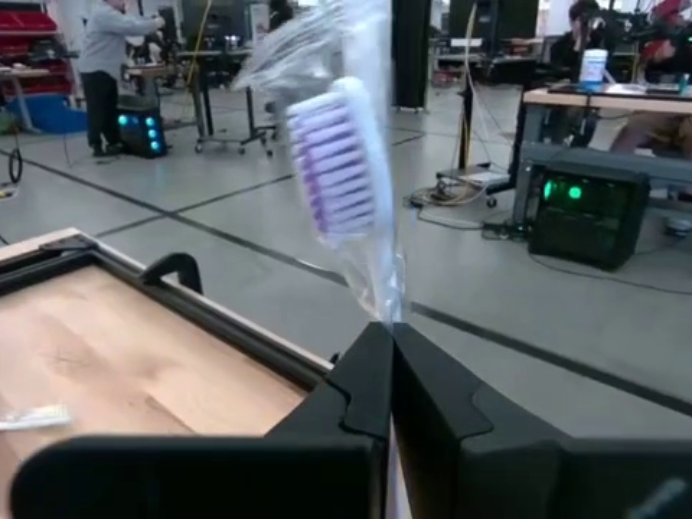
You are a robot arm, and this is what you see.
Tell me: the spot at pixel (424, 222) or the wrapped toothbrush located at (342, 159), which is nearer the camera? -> The wrapped toothbrush located at (342, 159)
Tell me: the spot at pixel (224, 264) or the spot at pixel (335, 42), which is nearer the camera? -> The spot at pixel (335, 42)
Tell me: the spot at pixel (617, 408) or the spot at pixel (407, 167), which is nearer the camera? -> The spot at pixel (617, 408)
